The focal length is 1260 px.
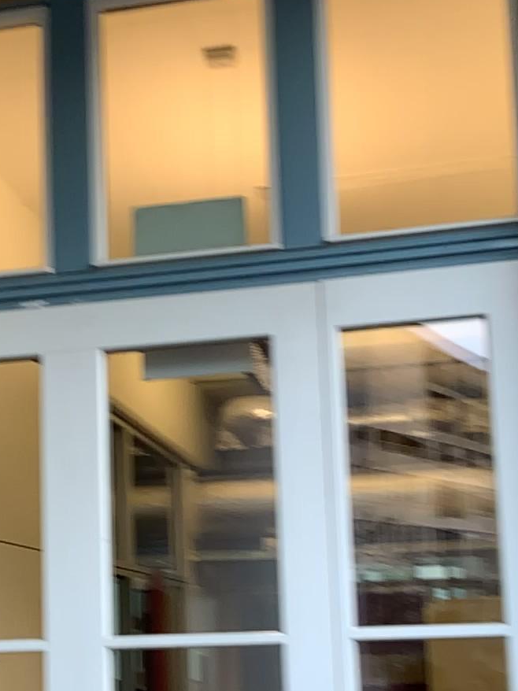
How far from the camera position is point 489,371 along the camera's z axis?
3132 mm

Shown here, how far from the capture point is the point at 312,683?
2.97m

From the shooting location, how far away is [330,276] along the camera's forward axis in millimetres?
3226

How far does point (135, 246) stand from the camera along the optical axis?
11.3 feet

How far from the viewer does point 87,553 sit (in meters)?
3.15

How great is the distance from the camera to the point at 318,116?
3.43 meters

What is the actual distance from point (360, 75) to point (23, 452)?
5.38ft

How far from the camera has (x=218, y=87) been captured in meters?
4.36

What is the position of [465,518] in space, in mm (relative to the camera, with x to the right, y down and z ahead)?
(511, 428, 3127)

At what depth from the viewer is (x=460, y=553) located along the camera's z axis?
10.1ft

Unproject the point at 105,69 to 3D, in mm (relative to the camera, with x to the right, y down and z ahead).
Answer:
(-494, -882, 4113)

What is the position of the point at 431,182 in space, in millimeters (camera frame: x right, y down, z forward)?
(643, -612, 4895)

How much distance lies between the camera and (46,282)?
11.1 ft
